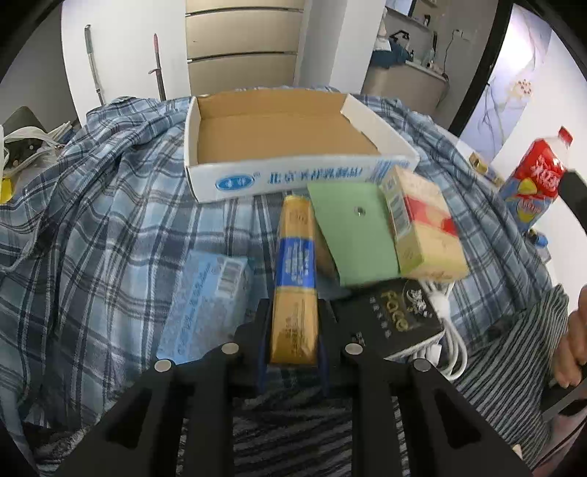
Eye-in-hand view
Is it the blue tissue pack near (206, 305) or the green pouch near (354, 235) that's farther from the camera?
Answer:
green pouch
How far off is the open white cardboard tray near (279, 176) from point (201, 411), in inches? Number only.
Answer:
6.8
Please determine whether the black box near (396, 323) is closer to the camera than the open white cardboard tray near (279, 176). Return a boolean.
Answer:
True
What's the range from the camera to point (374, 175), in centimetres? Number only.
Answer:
21.7
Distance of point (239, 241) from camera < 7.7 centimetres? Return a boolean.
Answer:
False
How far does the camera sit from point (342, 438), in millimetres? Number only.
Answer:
84
